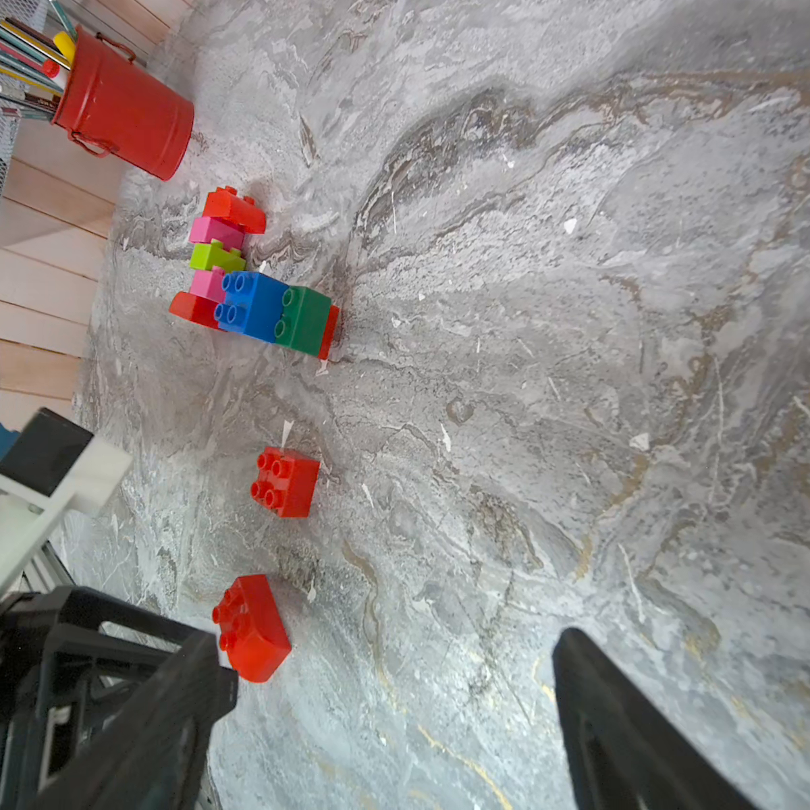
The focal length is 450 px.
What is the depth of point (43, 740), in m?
0.15
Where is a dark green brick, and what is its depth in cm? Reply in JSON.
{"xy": [300, 330], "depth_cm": 24.9}
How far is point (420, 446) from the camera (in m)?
0.22
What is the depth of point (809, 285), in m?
0.13
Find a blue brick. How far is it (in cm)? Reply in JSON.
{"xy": [250, 310], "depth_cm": 24.5}
